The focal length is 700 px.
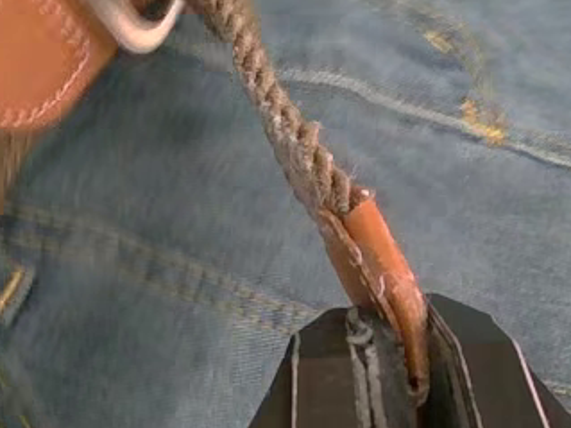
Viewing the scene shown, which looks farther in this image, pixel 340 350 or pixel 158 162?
pixel 158 162

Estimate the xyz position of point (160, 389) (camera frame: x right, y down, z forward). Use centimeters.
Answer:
(-2.6, 3.7, 14.6)

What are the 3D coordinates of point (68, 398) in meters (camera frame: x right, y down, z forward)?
(-0.042, 0.036, 0.139)

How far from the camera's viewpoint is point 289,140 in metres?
0.10

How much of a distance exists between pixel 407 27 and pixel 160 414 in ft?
0.48

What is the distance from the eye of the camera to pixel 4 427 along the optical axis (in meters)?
0.13

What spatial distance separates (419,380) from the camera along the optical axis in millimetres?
77

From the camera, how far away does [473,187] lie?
21.5 cm

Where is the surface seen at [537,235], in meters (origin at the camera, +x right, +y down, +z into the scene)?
(0.081, 0.007, 0.218)

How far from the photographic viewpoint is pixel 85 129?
0.15 m

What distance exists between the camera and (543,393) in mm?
68

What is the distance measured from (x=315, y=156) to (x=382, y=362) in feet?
0.10

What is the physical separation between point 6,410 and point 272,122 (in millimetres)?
79

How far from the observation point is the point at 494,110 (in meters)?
0.23

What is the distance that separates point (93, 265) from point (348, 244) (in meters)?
0.08

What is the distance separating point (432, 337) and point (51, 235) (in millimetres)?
94

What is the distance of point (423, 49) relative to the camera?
8.97 inches

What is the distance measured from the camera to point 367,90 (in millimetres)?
209

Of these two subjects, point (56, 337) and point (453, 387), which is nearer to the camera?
point (453, 387)

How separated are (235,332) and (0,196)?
0.181 ft
